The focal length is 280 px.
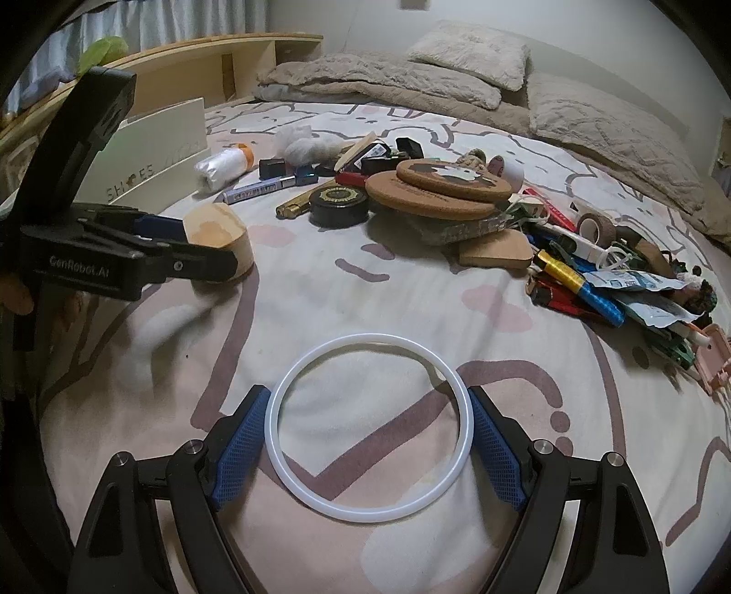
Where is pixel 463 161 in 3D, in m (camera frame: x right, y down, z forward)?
(0.100, -0.160, 0.254)

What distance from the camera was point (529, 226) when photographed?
0.681 feet

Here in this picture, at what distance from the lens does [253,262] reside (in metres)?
0.168

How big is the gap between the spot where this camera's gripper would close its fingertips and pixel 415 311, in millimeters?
47

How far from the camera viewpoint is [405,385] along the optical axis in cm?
11.7

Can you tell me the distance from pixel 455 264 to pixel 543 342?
0.076 metres

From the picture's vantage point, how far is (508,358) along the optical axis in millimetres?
127

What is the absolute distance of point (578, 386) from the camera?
115mm

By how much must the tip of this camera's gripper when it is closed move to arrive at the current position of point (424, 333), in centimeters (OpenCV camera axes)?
(2.6, -2.7, 0.8)

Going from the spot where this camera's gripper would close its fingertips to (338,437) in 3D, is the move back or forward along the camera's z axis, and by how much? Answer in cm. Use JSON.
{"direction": "back", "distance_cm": 2.9}

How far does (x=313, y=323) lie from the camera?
139mm

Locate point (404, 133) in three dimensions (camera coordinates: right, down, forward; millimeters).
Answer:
(65, -326, 430)

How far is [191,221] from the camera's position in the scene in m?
0.164

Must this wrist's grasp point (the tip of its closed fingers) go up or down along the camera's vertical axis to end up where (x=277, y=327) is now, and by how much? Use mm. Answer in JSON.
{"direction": "up", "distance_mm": 29}

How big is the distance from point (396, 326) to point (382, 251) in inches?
2.52

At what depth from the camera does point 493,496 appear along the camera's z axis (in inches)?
3.23

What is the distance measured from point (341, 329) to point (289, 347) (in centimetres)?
2.7

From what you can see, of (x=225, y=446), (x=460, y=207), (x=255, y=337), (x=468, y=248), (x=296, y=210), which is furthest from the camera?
(x=296, y=210)

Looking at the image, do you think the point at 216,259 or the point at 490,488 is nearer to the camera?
the point at 490,488

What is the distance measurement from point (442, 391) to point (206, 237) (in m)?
0.157

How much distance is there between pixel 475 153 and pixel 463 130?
0.295 metres

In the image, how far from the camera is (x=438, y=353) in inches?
5.07

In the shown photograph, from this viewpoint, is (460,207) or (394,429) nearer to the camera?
(394,429)

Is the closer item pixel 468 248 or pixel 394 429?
pixel 394 429

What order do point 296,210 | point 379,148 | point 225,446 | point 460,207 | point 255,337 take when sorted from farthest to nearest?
point 379,148 > point 296,210 > point 460,207 > point 255,337 > point 225,446

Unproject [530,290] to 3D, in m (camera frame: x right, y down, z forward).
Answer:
(0.105, -0.015, 0.161)

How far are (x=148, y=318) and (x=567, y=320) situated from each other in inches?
10.39
